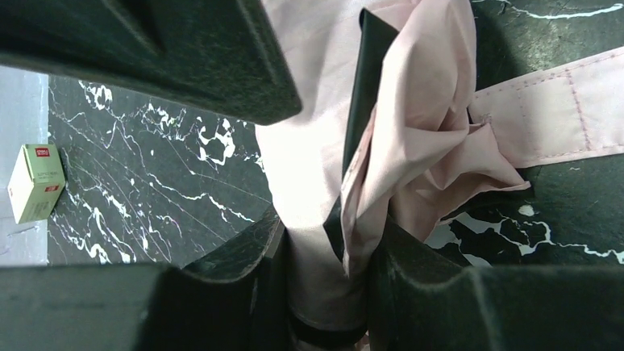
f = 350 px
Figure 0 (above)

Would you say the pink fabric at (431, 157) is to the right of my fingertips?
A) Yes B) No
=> A) Yes
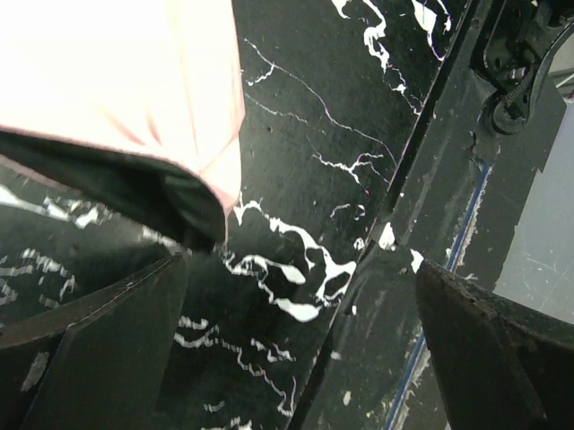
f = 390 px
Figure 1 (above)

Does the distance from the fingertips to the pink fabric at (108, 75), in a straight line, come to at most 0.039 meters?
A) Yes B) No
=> B) No
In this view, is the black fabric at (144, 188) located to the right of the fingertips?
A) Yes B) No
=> B) No
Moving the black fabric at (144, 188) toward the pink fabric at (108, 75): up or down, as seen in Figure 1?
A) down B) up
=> B) up
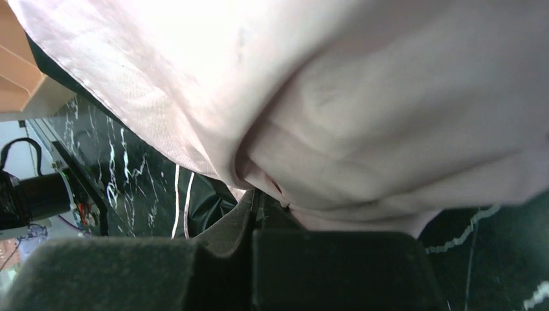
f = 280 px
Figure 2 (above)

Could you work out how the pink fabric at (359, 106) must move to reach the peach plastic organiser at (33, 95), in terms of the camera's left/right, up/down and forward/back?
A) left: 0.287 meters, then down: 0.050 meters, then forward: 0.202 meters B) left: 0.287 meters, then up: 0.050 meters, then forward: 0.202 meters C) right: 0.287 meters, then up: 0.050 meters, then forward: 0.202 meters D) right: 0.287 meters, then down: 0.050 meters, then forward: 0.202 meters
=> B) left: 0.287 meters, then up: 0.050 meters, then forward: 0.202 meters
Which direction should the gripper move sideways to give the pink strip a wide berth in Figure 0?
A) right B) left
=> B) left
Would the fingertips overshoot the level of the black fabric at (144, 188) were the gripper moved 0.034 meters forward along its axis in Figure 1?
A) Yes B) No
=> A) Yes
